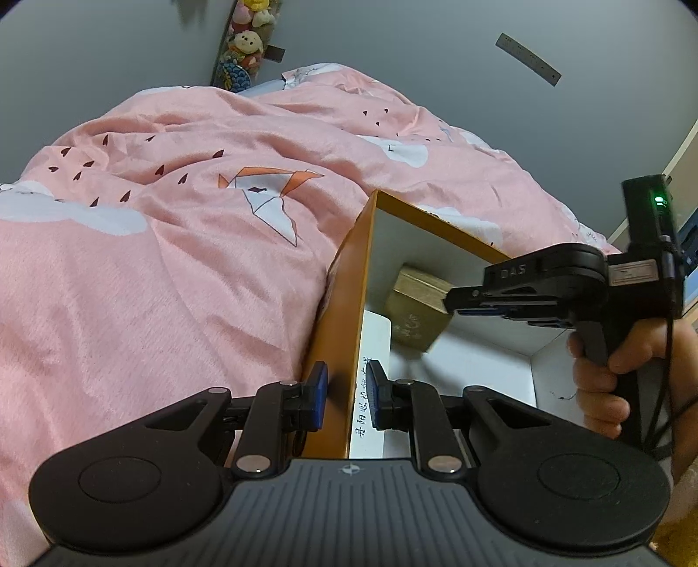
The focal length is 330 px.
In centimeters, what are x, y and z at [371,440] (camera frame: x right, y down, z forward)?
(1.5, 10.7, 21.7)

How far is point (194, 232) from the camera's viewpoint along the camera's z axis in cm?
22.9

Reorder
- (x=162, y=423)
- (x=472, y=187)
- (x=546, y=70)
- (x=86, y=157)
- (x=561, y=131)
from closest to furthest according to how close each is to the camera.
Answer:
(x=162, y=423), (x=86, y=157), (x=472, y=187), (x=546, y=70), (x=561, y=131)

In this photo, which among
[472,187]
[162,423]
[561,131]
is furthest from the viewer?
[561,131]

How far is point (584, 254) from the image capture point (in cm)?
14.7

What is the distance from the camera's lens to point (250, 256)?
0.781 ft

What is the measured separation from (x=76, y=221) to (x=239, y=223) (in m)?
0.140

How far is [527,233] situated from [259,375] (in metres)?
0.436

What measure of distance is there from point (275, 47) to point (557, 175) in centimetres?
195.7

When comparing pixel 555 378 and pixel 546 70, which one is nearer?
pixel 555 378

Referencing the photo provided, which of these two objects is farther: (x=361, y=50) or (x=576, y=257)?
(x=361, y=50)

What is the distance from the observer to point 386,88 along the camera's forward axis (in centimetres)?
82.8

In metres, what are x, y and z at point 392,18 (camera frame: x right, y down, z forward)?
(0.236, -1.528, 1.331)

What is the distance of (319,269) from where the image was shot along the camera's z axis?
0.289 meters

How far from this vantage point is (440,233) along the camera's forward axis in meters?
0.278

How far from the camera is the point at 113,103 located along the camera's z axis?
93.0 cm

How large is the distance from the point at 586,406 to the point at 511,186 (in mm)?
439

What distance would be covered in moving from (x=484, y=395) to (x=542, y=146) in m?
2.131

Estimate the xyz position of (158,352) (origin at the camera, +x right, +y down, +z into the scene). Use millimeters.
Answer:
(-97, 31, 142)

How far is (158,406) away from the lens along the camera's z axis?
126 millimetres

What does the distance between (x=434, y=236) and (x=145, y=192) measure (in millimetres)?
275

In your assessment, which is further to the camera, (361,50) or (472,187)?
(361,50)

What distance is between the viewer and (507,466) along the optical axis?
5.5 cm
